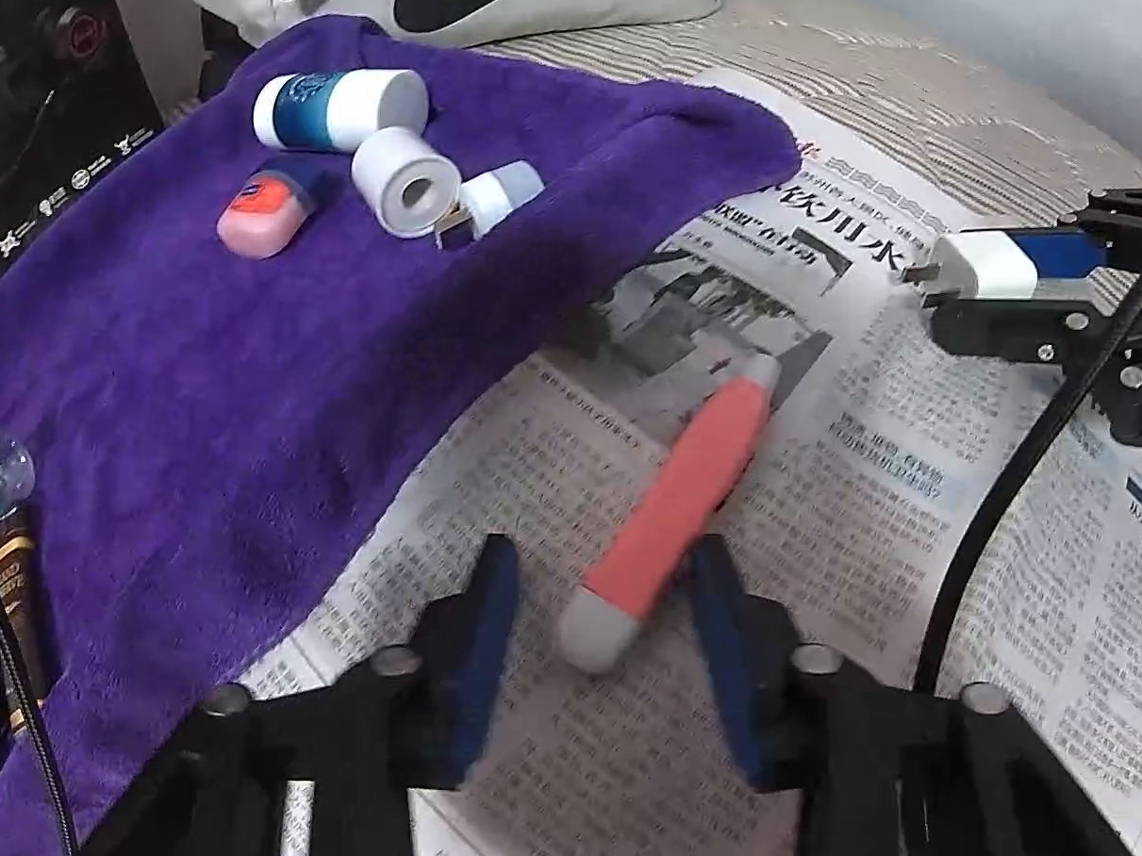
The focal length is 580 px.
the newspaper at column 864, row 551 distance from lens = 12 centimeters
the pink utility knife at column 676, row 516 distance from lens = 12 centimeters
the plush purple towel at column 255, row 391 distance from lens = 15 centimeters
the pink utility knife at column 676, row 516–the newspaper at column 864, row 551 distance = 5 centimeters
